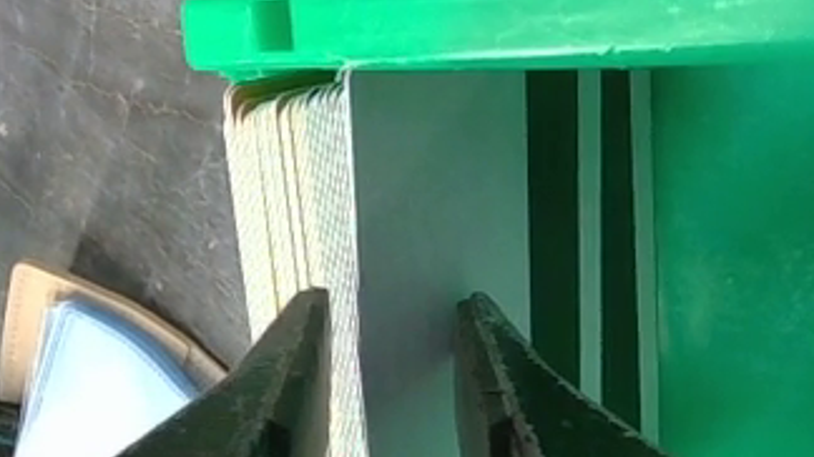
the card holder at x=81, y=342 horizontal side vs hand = left
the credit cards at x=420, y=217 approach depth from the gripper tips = 0.9 centimetres
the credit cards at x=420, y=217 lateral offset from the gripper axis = right: 0.5 centimetres
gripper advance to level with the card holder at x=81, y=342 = 6.5 centimetres
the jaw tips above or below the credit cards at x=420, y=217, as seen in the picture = below
